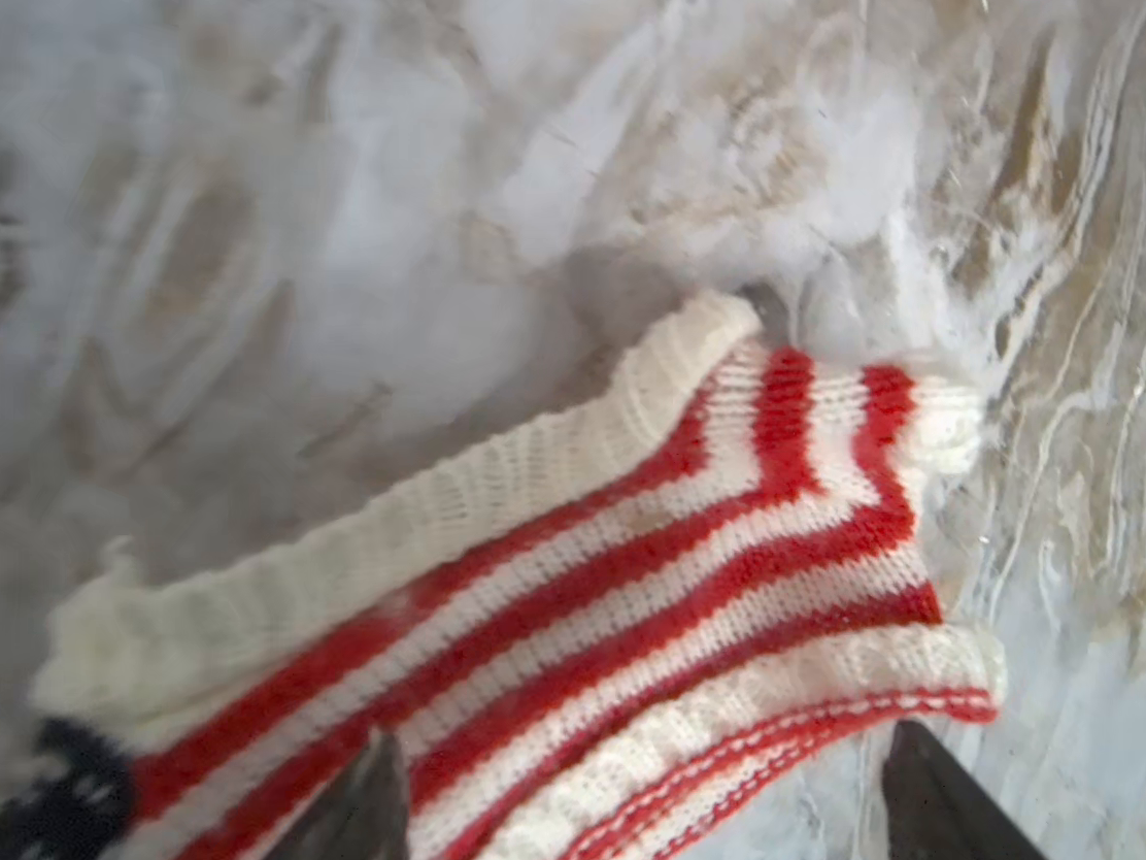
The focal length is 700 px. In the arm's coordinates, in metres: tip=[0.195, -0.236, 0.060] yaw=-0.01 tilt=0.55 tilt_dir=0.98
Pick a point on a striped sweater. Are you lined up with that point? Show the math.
Striped sweater: at (632, 605)
Spot straight below the gripper: (584, 692)
Offset right in the image ~ 0.009 m
Offset up in the image ~ 0.013 m
Image right, in the arm's axes = (cos(yaw), sin(yaw)) = (cos(-0.01), sin(-0.01)) = (1.000, -0.010)
Image up, in the arm's axes = (-sin(yaw), cos(yaw)) = (0.010, 1.000)
Move = offset right * image right + offset up * image up = 0.009 * (1.000, -0.010) + 0.013 * (0.010, 1.000) = (0.009, 0.013) m
Target = tip + move = (0.195, -0.236) + (0.009, 0.013) = (0.204, -0.223) m
Length of the move = sqrt(0.009**2 + 0.013**2) = 0.016 m
Lined up (within 0.02 m)? 0.016 < 0.02, so yes
